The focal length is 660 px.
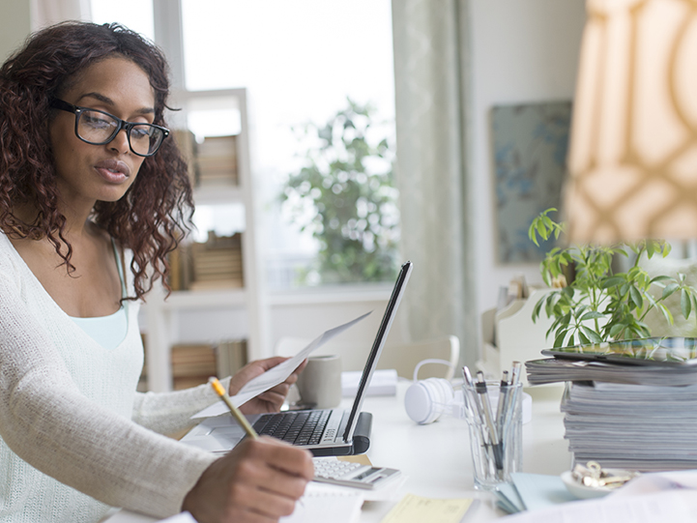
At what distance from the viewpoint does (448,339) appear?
205 cm

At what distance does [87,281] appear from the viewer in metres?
1.29

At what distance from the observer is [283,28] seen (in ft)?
12.4

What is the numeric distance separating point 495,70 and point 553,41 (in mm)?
331

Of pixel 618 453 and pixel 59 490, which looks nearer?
pixel 618 453

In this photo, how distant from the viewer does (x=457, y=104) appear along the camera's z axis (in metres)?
3.47

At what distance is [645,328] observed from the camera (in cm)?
109

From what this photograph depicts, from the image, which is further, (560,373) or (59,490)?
(59,490)

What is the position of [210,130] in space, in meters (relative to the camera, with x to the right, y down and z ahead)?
(-0.78, -0.73, 3.66)

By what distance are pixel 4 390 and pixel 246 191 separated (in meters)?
2.28

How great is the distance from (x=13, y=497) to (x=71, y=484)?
37 centimetres

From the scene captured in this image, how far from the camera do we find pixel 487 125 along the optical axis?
3.49 meters

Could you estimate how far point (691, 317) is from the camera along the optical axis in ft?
6.09

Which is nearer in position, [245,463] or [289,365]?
[245,463]

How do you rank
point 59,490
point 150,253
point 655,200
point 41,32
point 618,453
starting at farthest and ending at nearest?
point 150,253 → point 41,32 → point 59,490 → point 618,453 → point 655,200

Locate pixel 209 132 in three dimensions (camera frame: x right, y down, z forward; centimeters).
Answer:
(-78, -72, 365)

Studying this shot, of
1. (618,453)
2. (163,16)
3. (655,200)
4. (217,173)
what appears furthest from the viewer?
(163,16)

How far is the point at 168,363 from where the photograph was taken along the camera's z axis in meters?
3.13

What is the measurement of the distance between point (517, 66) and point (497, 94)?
0.18m

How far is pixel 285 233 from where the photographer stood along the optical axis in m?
3.83

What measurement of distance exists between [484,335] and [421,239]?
4.77 ft

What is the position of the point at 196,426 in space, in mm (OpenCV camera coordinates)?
(-275, 299, 1179)

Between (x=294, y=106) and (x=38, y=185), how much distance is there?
2.75m
